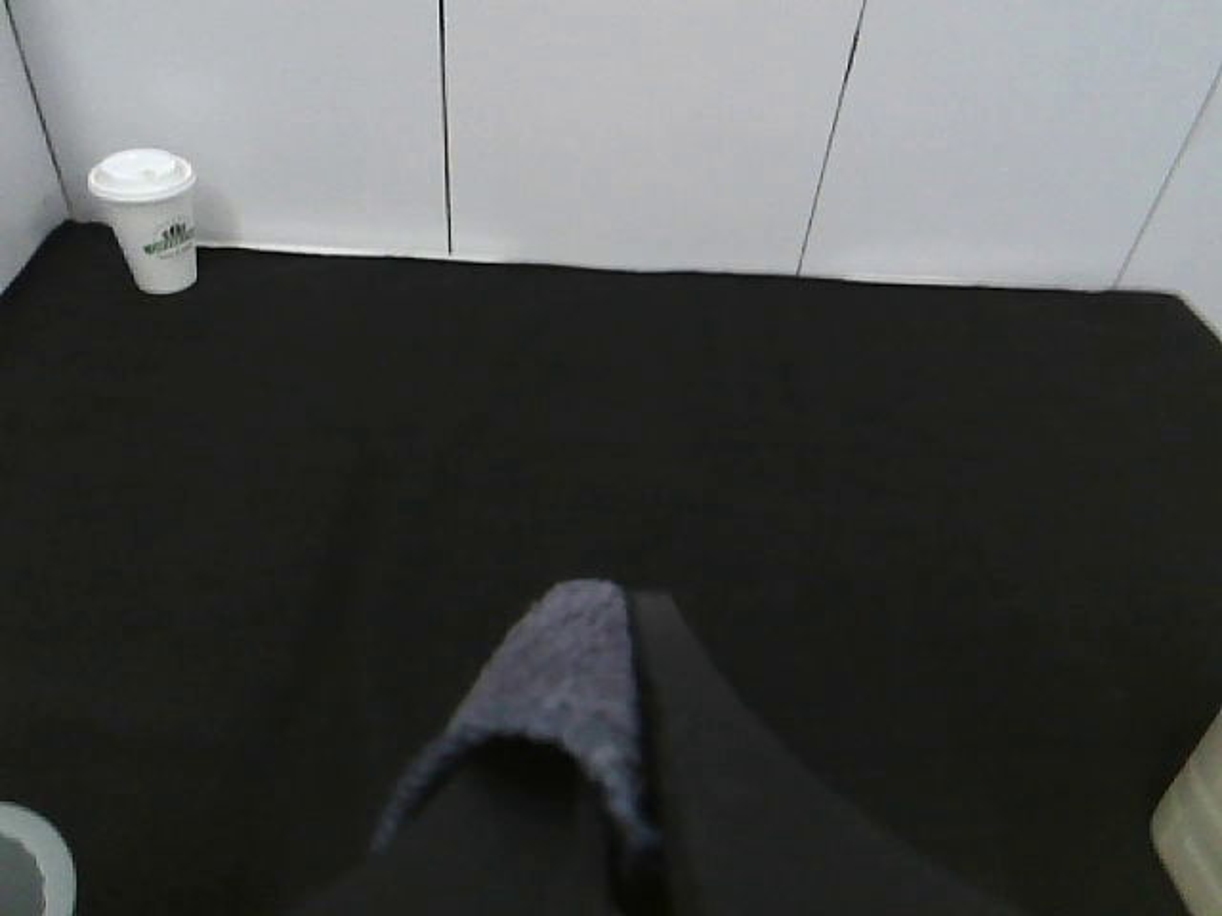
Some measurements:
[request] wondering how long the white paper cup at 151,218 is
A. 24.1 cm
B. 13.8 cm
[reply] B
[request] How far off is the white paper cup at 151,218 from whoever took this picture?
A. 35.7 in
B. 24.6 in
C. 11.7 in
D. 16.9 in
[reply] A
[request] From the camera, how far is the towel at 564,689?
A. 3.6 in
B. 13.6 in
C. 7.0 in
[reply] A
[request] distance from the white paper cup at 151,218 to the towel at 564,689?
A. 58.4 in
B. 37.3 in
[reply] B
